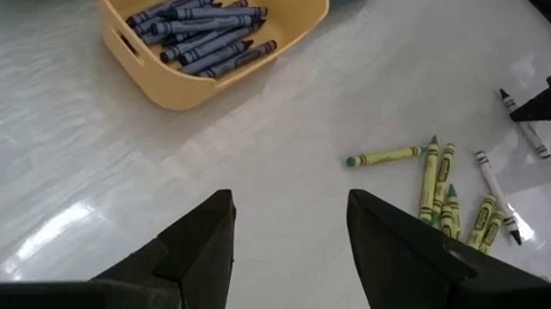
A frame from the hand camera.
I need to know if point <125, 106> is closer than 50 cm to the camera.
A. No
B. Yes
B. Yes
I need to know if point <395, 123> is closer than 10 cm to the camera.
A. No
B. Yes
A. No
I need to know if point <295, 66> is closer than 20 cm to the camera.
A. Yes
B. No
B. No
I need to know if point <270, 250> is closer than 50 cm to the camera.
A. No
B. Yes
B. Yes
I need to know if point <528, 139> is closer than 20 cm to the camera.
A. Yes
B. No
B. No
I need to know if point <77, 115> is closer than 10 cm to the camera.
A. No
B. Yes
A. No
